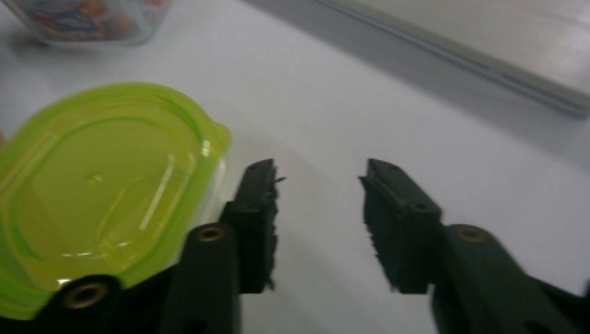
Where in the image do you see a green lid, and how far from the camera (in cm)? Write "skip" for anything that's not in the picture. [105, 188], 13.6 cm
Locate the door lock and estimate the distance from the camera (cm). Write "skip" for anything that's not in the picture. skip
